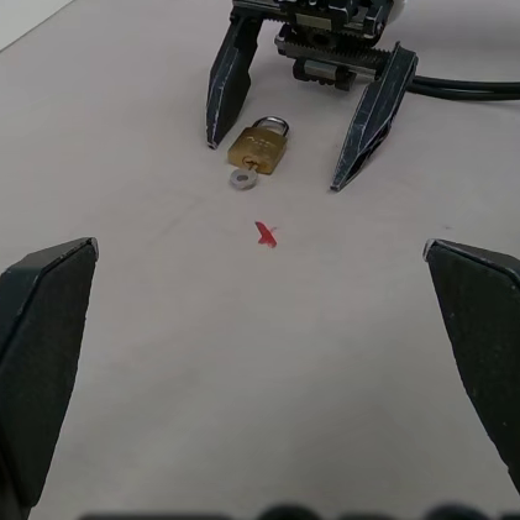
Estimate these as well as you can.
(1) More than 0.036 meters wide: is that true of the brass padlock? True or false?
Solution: false
